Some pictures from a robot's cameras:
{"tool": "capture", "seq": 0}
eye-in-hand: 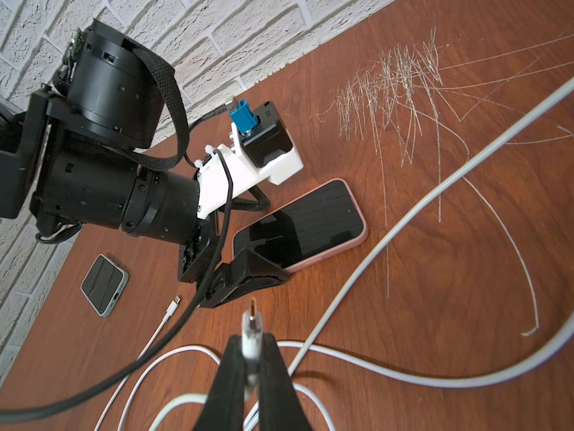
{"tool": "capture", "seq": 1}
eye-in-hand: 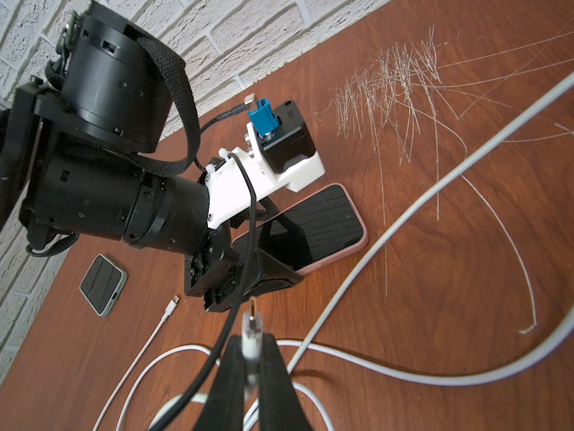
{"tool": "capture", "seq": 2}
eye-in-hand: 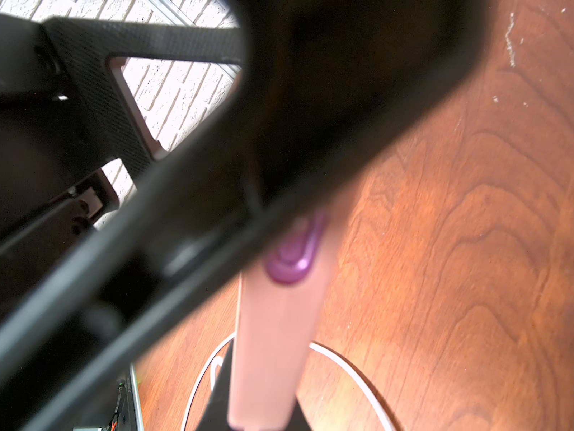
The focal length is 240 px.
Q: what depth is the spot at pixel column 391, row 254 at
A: 7.9 inches
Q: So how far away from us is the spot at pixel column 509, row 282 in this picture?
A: 6.0 inches
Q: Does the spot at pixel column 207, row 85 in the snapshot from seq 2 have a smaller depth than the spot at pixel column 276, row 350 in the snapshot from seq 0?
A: No
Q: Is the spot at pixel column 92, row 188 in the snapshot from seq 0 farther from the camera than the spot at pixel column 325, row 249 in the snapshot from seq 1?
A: No
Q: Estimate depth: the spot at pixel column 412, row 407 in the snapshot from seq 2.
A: 6.2 inches
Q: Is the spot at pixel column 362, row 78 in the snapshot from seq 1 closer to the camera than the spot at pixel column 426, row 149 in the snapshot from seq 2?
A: No
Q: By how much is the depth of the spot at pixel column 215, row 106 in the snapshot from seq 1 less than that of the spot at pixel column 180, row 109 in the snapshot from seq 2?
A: 4.0 inches
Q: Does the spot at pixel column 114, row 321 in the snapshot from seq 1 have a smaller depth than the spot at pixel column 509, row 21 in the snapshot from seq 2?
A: No
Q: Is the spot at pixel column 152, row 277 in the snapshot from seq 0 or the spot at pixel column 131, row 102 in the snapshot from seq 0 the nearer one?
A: The spot at pixel column 131, row 102 in the snapshot from seq 0
